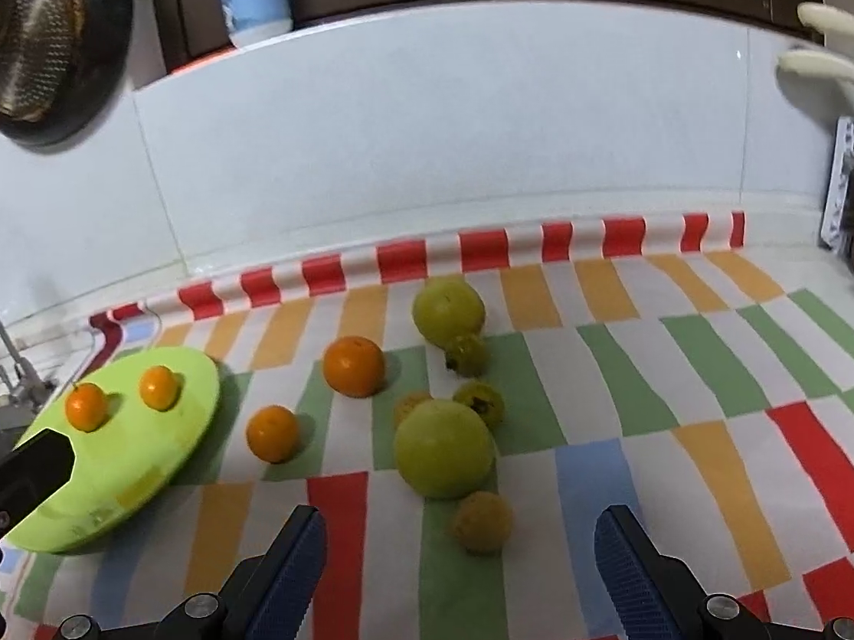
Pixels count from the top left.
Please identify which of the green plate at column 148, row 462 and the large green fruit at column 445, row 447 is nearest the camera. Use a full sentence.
The nearer to the camera, of the green plate at column 148, row 462 and the large green fruit at column 445, row 447, is the large green fruit.
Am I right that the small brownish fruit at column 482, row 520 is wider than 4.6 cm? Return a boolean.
false
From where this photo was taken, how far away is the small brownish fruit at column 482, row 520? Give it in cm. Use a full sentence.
The small brownish fruit at column 482, row 520 lies at roughly 20.1 cm from the camera.
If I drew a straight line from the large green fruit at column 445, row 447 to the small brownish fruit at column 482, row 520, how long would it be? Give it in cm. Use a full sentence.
The large green fruit at column 445, row 447 and the small brownish fruit at column 482, row 520 are 3.8 cm apart.
